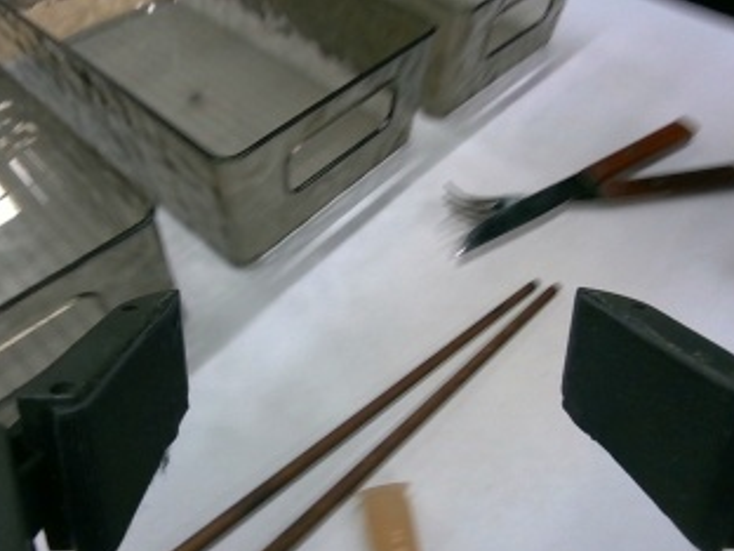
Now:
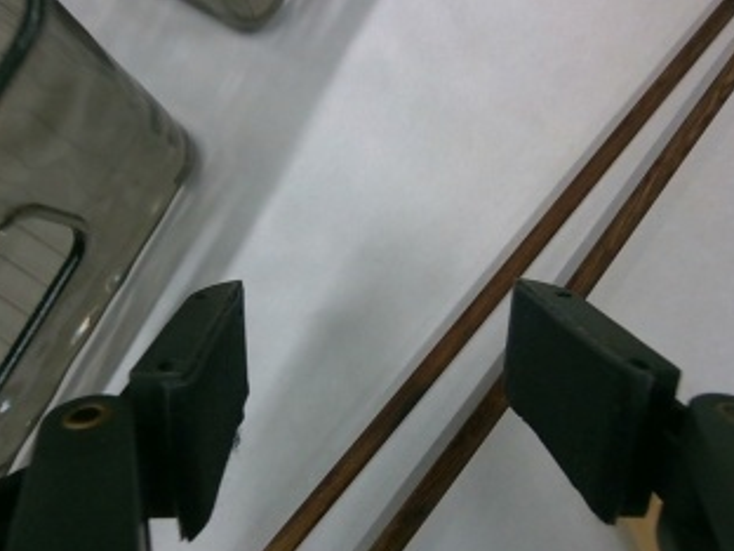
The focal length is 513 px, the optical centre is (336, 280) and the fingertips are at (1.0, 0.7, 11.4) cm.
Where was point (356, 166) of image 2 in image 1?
[273, 348]
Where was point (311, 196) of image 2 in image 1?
[241, 359]
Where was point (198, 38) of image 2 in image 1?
[208, 264]
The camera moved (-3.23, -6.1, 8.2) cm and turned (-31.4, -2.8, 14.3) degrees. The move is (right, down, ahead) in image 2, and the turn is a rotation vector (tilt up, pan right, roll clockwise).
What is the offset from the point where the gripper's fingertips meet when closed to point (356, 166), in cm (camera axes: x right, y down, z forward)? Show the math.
Same point in image 1: (273, 348)
Lens distortion: small
Corrected for the turn = (273, 348) rotated by (31.4, 2.8, -14.3) degrees = (278, 69)
Shift in y = 69 − 166 = -97 px
Pixels from centre = 69 − 280 = -211 px
Depth = (focal length × move down − pixels from centre × move ahead) / shift = (513 × (-6.1) − (-211) × 8.2) / (-97) = (-3129.3 − (-1730.2)) / (-97) = -1399.1 / (-97) = 14.4 cm
Right of the camera = (x − centre x) × depth / focal length = (356 − 336) × 14.4 / 513 = 0.6 cm
Down from the camera = (y − centre y) × depth / focal length = (166 − 280) × 14.4 / 513 = -3.2 cm
From the fingertips = (right, down, depth) − fingertips = (0.6, -3.2, 14.4) − (1.0, 0.7, 11.4) = (-0.4, -3.9, 3.0) cm
If I closed now, would that point be between the fingertips? no
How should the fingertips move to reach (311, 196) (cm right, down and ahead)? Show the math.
Same point in image 1: (241, 359)
Lens distortion: small
Corrected for the turn = (241, 359) rotated by (31.4, 2.8, -14.3) degrees = (249, 90)
Shift in y = 90 − 196 = -106 px
Pixels from centre = 90 − 280 = -190 px
Depth = (focal length × move down − pixels from centre × move ahead) / shift = (513 × (-6.1) − (-190) × 8.2) / (-106) = (-3129.3 − (-1558)) / (-106) = -1571.3 / (-106) = 14.8 cm
Right of the camera = (x − centre x) × depth / focal length = (311 − 336) × 14.8 / 513 = -0.7 cm
Down from the camera = (y − centre y) × depth / focal length = (196 − 280) × 14.8 / 513 = -2.4 cm
From the fingertips = (right, down, depth) − fingertips = (-0.7, -2.4, 14.8) − (1.0, 0.7, 11.4) = (-1.7, -3.1, 3.4) cm
If I closed now, would that point be between the fingertips? no
